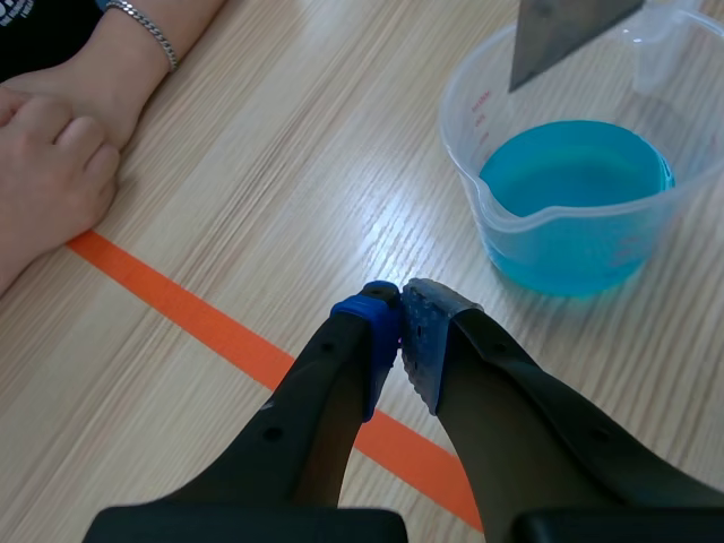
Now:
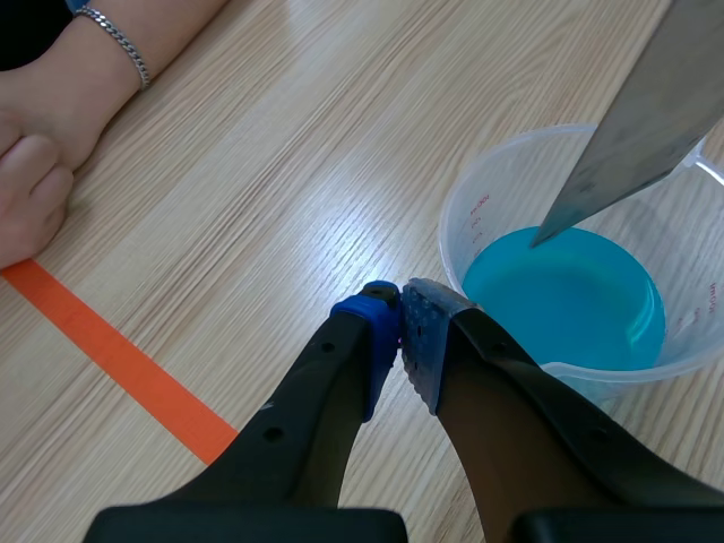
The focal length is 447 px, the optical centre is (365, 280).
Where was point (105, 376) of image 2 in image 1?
[164, 318]
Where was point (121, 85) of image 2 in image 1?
[152, 67]
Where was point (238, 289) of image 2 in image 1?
[272, 230]
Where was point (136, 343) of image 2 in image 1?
[187, 287]
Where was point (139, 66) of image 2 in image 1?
[166, 47]
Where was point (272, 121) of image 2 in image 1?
[290, 80]
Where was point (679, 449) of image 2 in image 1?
[703, 320]
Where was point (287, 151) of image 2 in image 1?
[307, 104]
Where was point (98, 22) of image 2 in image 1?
[126, 11]
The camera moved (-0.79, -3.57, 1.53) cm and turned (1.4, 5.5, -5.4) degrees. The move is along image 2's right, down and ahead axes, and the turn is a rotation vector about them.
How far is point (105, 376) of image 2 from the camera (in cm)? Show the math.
Match in image 1: (164, 318)
Lens distortion: small
Corrected for the turn = (164, 318) rotated by (-1.4, -5.5, 5.4) degrees = (106, 309)
Parallax in y = 309 - 376 = -67 px
Pixels from centre = 309 - 280 = 29 px
Depth = (focal length * move down - pixels from centre * move ahead) / parallax = (447 * (-3.57) - 29 * 1.53) / (-67) = (-1595.79 - 44.37) / (-67) = -1640.16 / (-67) = 24.5 cm
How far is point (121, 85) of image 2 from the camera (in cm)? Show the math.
Match in image 1: (152, 67)
Lens distortion: small
Corrected for the turn = (152, 67) rotated by (-1.4, -5.5, 5.4) degrees = (122, 48)
Parallax in y = 48 - 85 = -37 px
Pixels from centre = 48 - 280 = -232 px
Depth = (focal length * move down - pixels from centre * move ahead) / parallax = (447 * (-3.57) - (-232) * 1.53) / (-37) = (-1595.79 - (-354.96)) / (-37) = -1240.83 / (-37) = 33.5 cm
